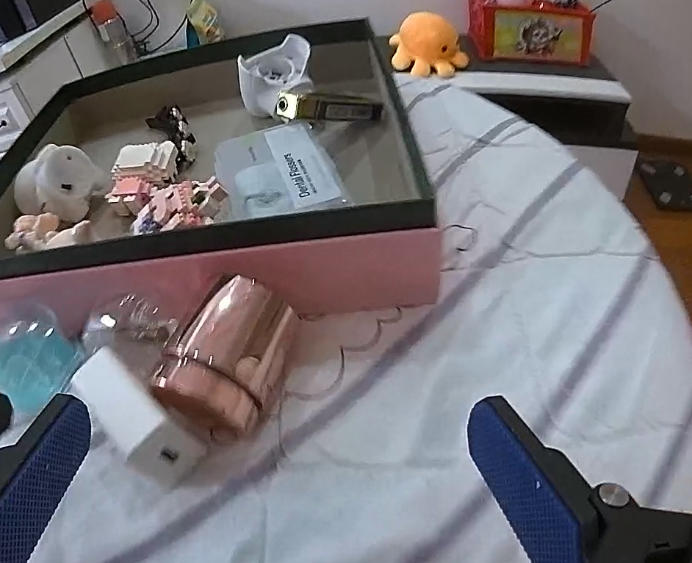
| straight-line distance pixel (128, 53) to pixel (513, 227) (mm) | 1373 |
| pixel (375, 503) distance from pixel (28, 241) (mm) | 202 |
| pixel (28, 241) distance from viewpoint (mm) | 188 |
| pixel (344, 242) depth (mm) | 174 |
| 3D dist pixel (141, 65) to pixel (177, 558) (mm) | 360 |
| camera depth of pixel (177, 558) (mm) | 138 |
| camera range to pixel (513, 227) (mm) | 229 |
